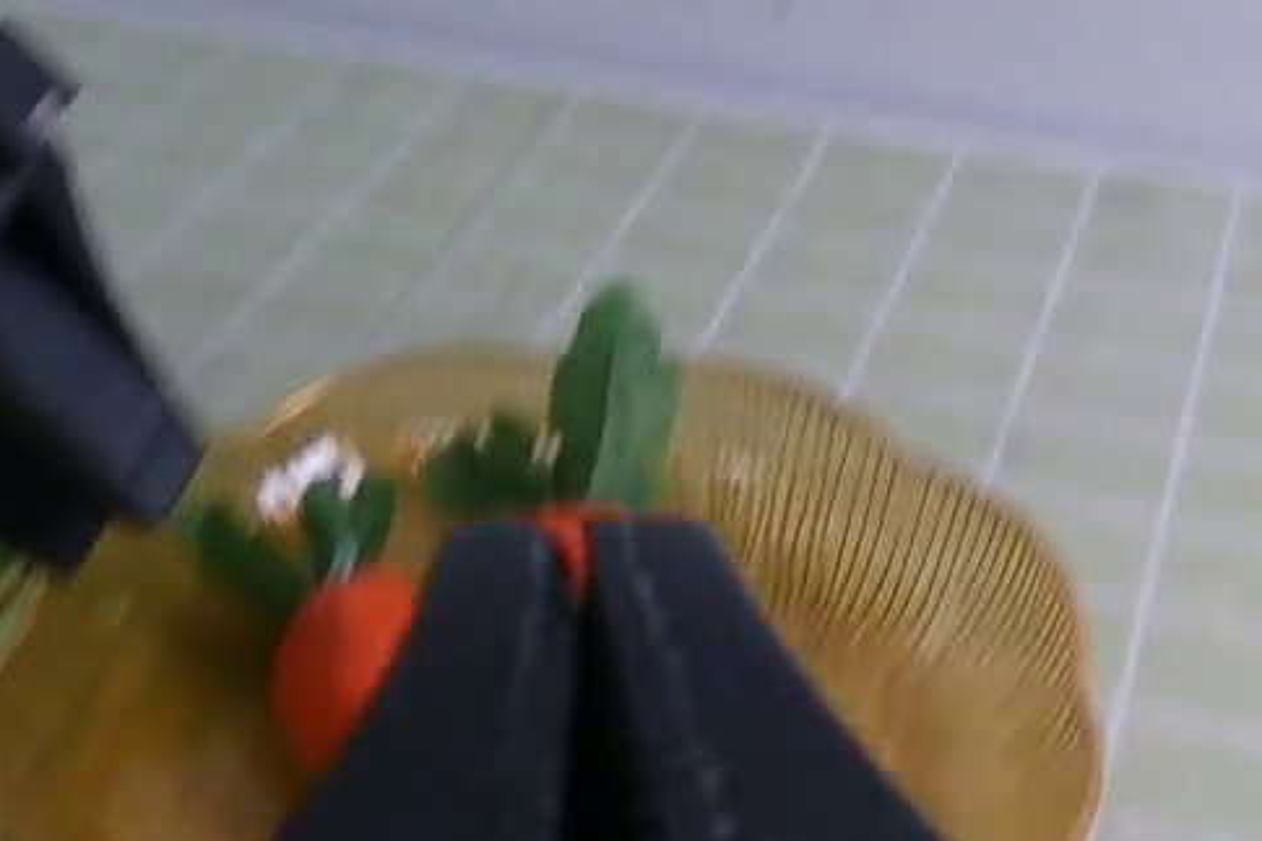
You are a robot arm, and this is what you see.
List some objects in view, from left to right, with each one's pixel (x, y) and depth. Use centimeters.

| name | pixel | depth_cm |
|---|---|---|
| green vegetable | [500, 467] | 61.5 |
| green vegetable | [615, 391] | 61.4 |

